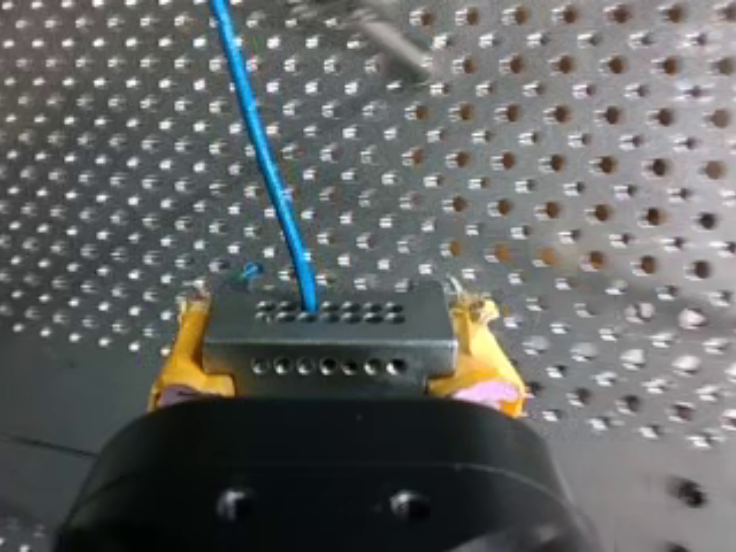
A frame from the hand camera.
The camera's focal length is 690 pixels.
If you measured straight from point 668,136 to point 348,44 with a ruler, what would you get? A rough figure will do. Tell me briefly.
They're about 14 cm apart.
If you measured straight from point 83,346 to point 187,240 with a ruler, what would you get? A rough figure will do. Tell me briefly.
They're about 9 cm apart.
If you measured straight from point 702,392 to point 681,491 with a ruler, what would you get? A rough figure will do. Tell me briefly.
They're about 4 cm apart.
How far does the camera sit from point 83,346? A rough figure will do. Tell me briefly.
Roughly 38 cm.
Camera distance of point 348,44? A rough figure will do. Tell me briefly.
It's about 32 cm away.
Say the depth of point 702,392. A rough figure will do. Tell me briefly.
I'd say 29 cm.
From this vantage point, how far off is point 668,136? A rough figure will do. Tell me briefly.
Roughly 28 cm from the viewpoint.
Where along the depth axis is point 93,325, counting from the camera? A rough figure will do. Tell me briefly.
That's 38 cm.
